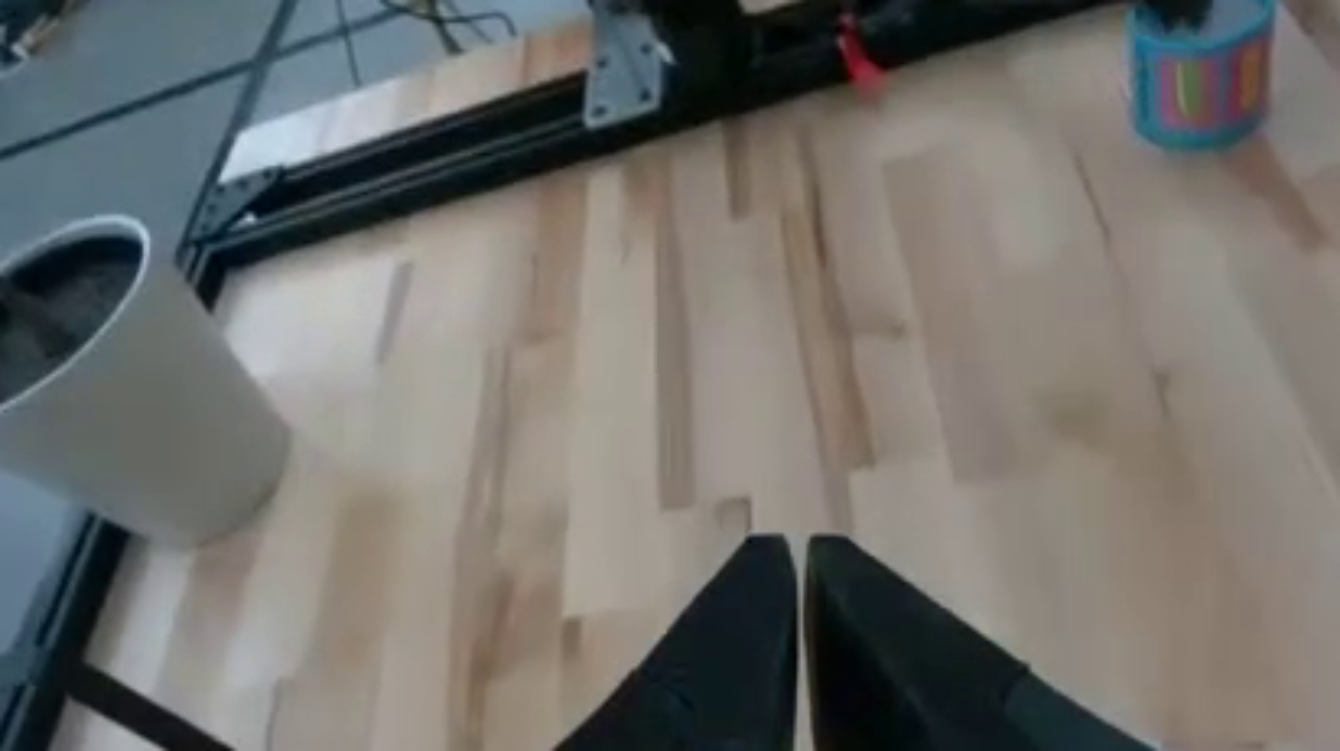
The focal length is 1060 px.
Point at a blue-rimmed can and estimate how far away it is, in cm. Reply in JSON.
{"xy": [1201, 66], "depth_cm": 48.1}
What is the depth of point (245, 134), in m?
0.844
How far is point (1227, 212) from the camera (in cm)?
48.5
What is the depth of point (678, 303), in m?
0.568
